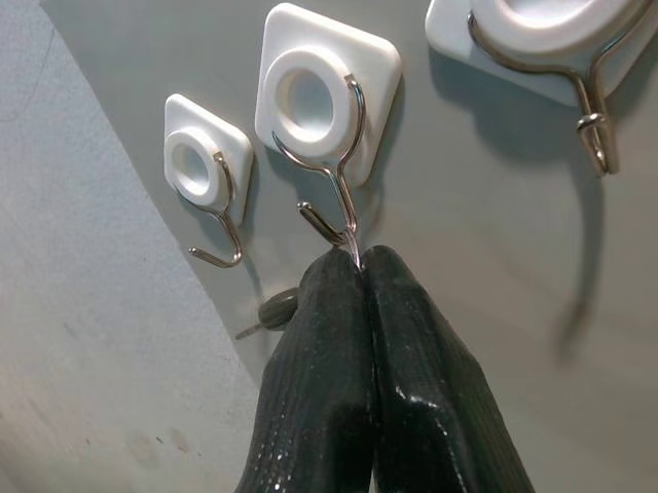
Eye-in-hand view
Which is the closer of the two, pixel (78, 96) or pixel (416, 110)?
pixel (416, 110)

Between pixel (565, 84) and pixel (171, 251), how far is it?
~7 inches

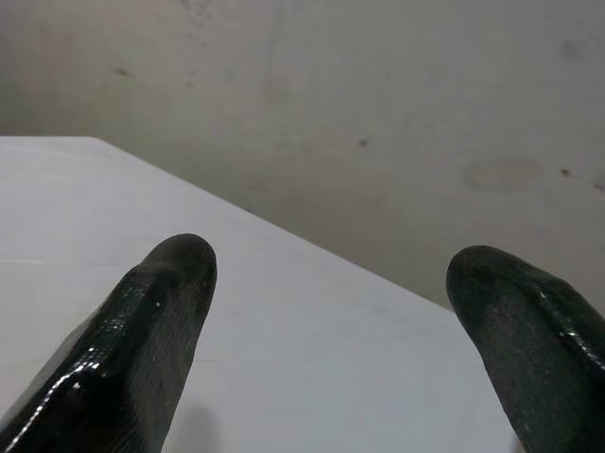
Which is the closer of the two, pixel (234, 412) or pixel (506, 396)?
pixel (506, 396)

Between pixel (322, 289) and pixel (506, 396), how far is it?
~12 inches

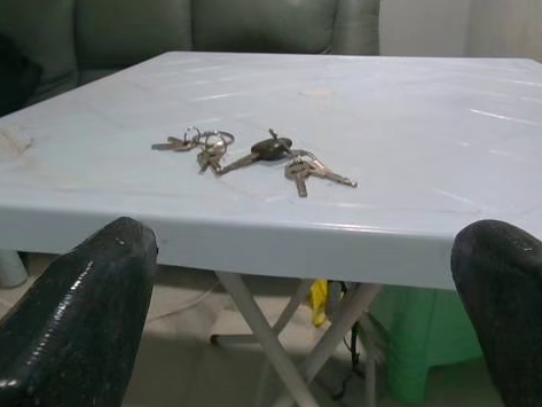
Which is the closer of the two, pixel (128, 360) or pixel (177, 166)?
pixel (128, 360)

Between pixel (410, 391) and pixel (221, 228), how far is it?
~33 inches

